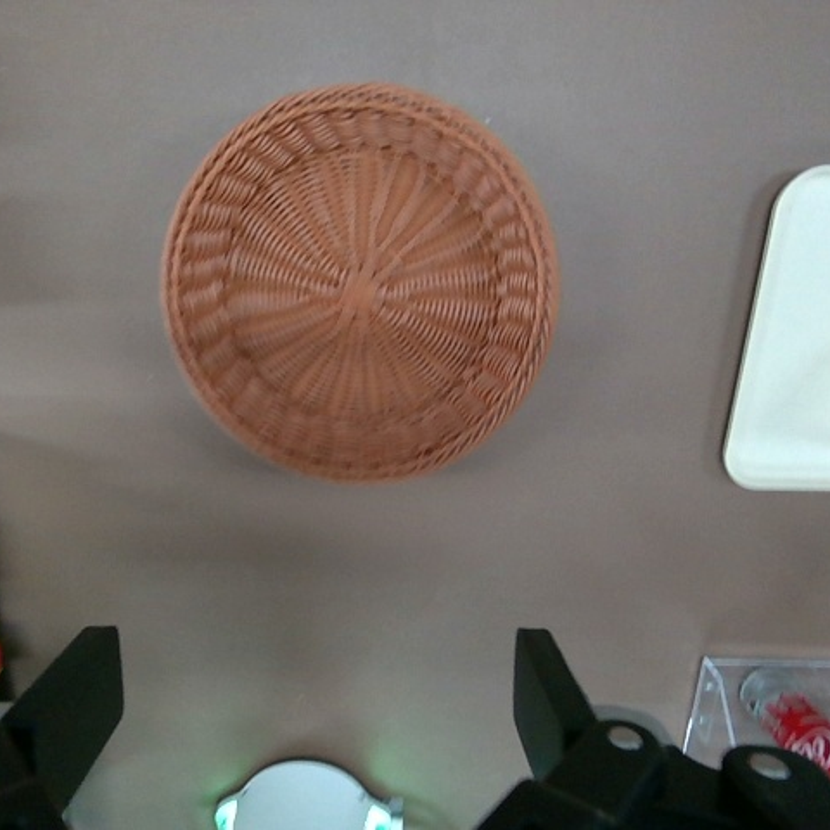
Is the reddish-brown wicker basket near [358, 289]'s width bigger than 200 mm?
yes
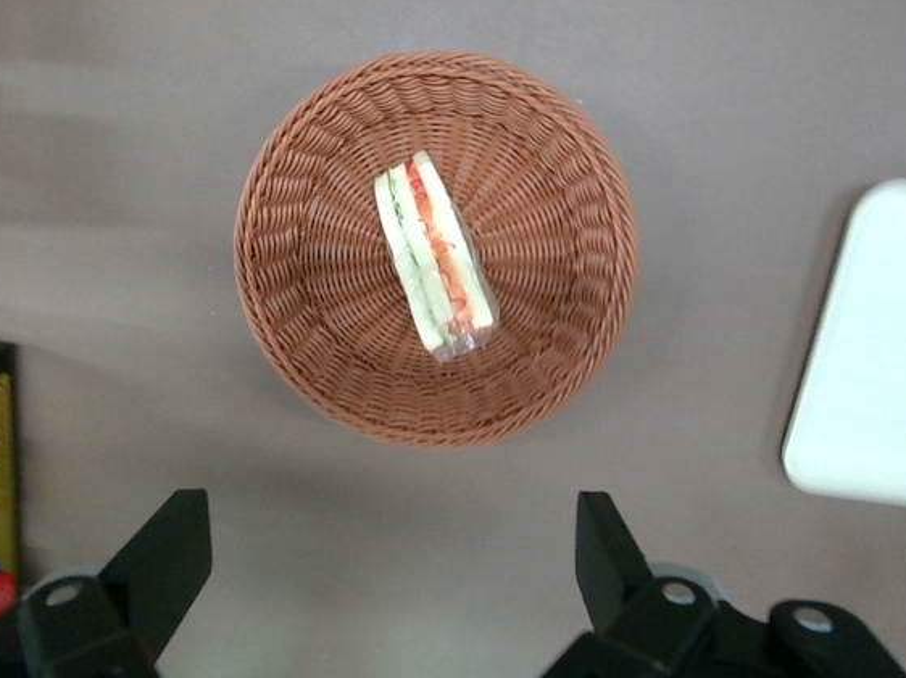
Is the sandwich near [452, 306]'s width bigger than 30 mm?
yes
